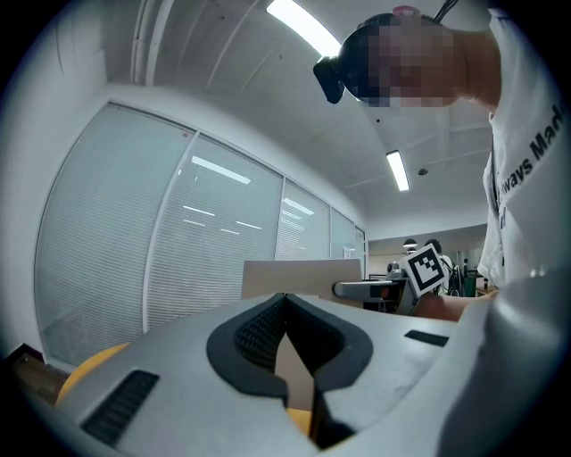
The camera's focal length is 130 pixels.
farthest of the point at column 301, row 158 and the folder near column 303, row 278 - The point at column 301, row 158
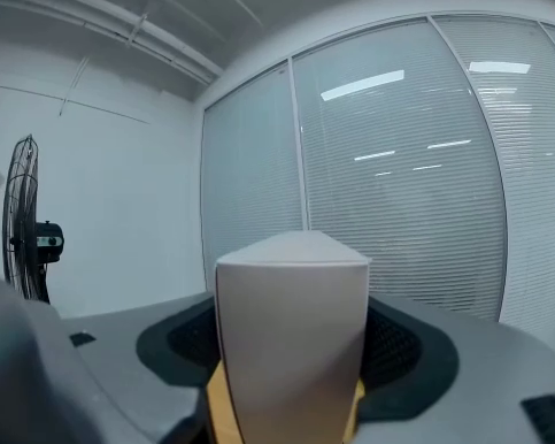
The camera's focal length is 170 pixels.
farthest of the point at column 152, row 182 and the point at column 361, row 174 - The point at column 152, row 182
